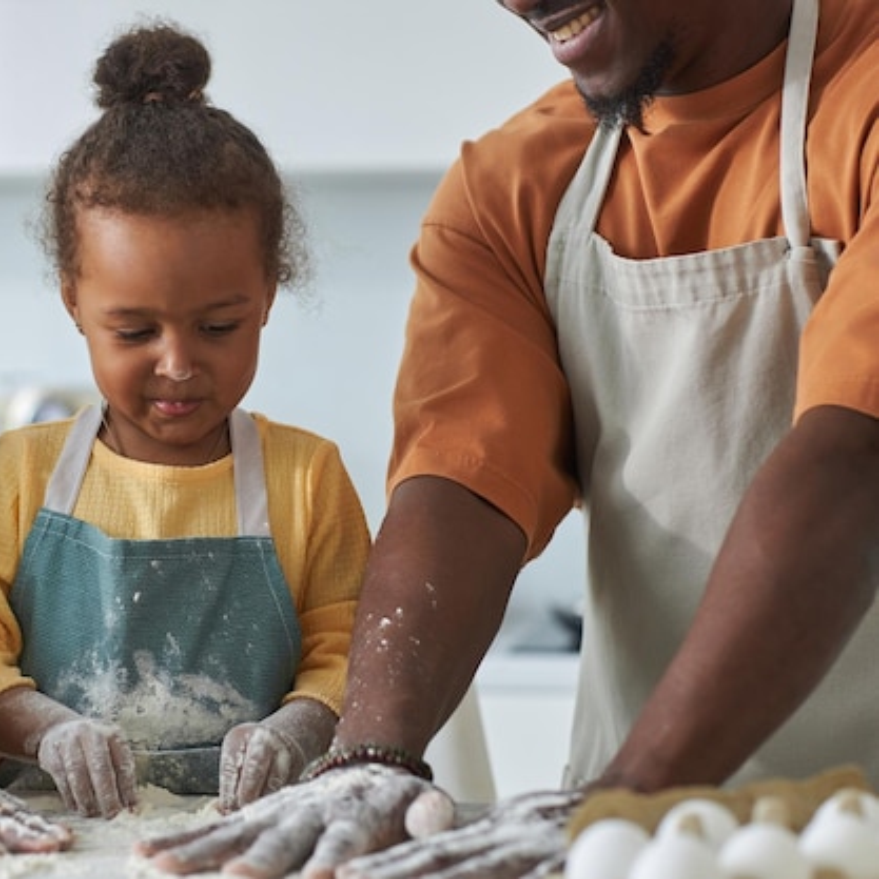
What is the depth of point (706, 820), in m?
0.919
